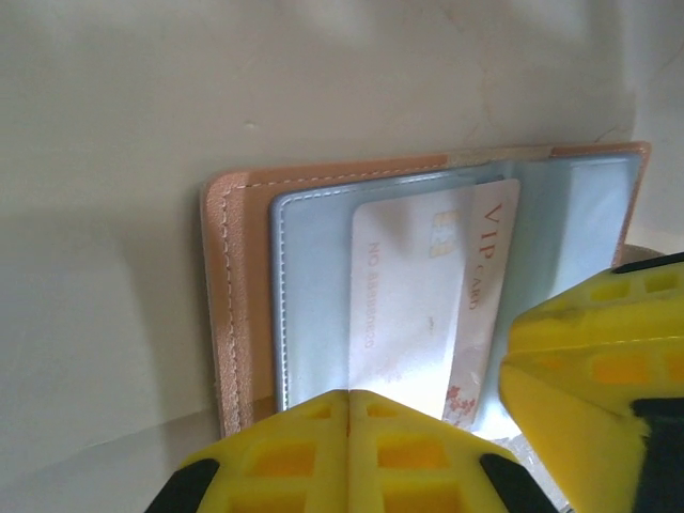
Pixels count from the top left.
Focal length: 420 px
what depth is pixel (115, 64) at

6 centimeters.

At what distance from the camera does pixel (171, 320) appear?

8 centimeters.

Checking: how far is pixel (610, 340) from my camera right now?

11 centimeters.

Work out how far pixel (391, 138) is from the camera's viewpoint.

10 centimeters.

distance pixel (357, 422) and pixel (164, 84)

7 centimeters.

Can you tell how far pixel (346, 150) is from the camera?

9 centimeters.

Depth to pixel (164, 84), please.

7 centimeters.

